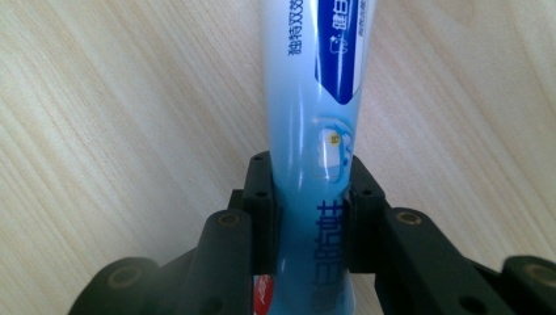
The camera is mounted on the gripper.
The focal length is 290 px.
Which one's nearer, the spot at pixel [315, 66] or the spot at pixel [421, 72]? Format: JSON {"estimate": "spot at pixel [315, 66]"}
distance camera the spot at pixel [513, 192]
Report lengths in centimetres. No need to be exact. Format: JSON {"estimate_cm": 12}
Report the depth value at the spot at pixel [25, 193]. Report lengths in centimetres. No need to be exact. Format: JSON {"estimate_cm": 12}
Kindly provide the distance between the spot at pixel [421, 72] and the spot at pixel [25, 193]. Report lengths in centimetres. No need to be exact. Format: JSON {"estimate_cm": 17}
The spot at pixel [417, 93] — depth in centimetres? No need to be exact. Format: JSON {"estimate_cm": 11}
How far is the spot at pixel [400, 125] from where the picture was taken in centimetres? No need to be exact. Format: JSON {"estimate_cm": 12}
the depth at the spot at pixel [551, 167] in centimetres? No need to be exact. Format: JSON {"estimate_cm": 12}
